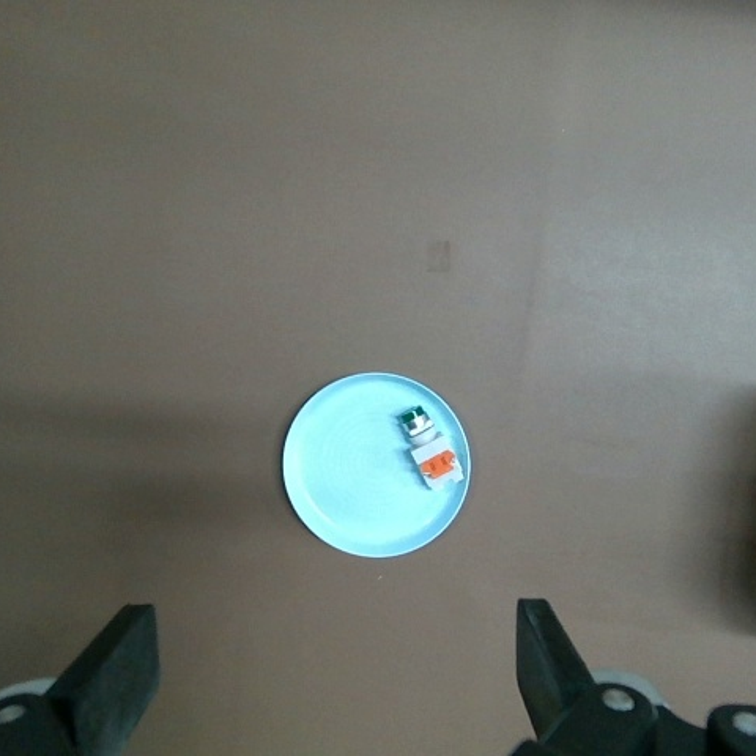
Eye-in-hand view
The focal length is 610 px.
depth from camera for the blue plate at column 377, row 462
Approximately 61 centimeters.
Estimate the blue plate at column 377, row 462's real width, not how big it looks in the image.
That'd be about 19 centimeters.
